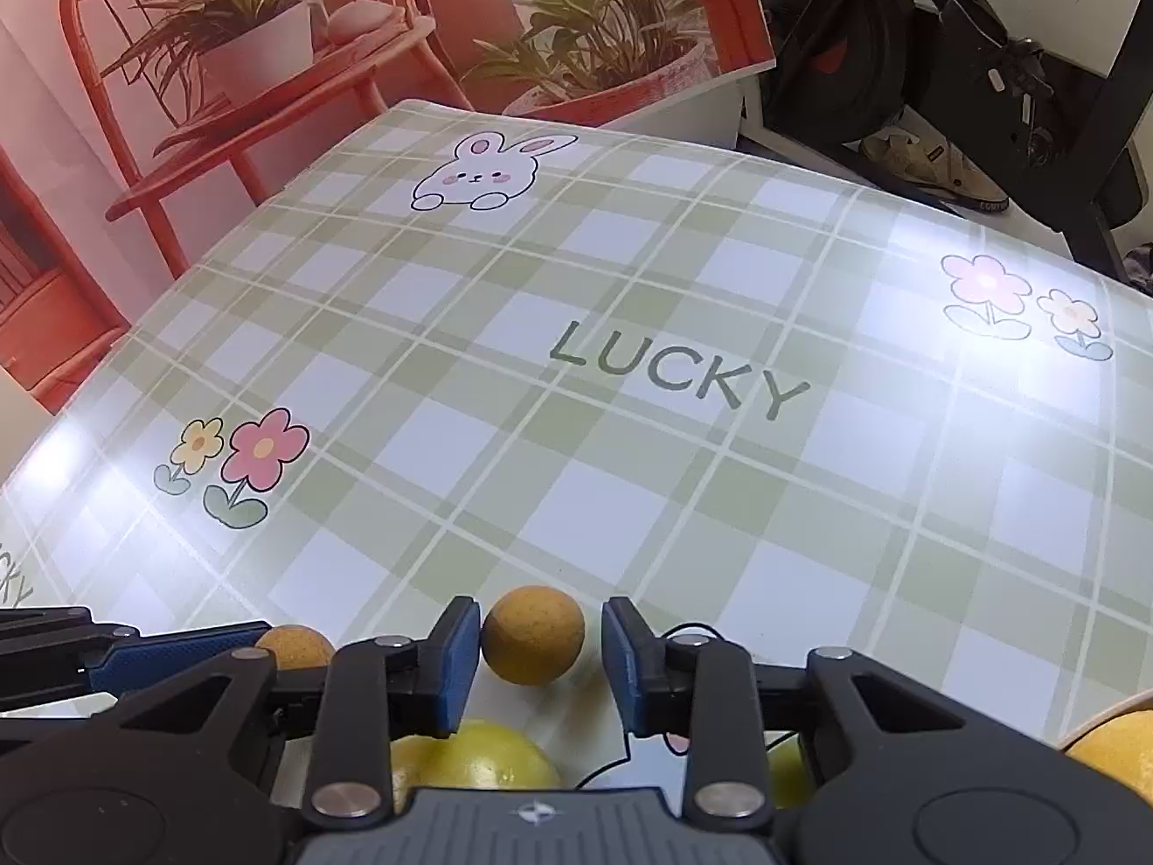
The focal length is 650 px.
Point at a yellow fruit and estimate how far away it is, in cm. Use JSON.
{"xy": [480, 755], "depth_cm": 12.1}
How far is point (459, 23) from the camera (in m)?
0.692
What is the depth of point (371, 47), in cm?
65.2
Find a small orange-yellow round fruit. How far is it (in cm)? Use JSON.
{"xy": [532, 634], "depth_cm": 14.0}
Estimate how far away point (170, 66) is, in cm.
52.8
